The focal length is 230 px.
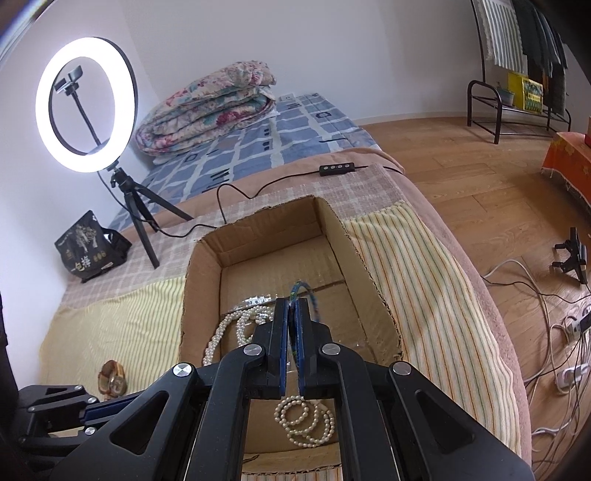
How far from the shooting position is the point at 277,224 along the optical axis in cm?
28.5

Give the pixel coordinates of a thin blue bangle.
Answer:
(310, 294)

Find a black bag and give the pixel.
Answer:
(91, 252)

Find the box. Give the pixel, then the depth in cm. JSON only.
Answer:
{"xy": [332, 222], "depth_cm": 24.4}

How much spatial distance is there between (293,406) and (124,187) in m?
0.432

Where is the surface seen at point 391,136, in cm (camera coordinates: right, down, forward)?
(61.4, -66.9, 118.1)

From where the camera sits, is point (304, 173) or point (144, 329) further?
point (304, 173)

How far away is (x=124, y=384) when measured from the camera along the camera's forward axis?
8.34 inches

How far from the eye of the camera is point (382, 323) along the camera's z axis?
15.7 centimetres

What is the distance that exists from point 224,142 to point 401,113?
1.293 m

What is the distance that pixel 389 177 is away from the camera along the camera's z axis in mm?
345

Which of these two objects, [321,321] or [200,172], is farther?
[200,172]

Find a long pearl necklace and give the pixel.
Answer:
(241,325)

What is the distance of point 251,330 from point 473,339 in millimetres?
232

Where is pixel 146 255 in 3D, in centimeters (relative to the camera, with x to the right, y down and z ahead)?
(-31.0, 2.0, 41.7)

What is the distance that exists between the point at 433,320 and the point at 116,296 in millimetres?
521

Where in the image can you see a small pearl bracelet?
(305, 420)

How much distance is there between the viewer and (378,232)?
10.84 inches

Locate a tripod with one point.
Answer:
[87, 115]

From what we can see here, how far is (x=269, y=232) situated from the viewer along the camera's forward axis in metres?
0.290

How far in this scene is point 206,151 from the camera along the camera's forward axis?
33.39 inches

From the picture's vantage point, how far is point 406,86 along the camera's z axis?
115.3 centimetres

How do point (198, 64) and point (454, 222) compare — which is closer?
point (454, 222)
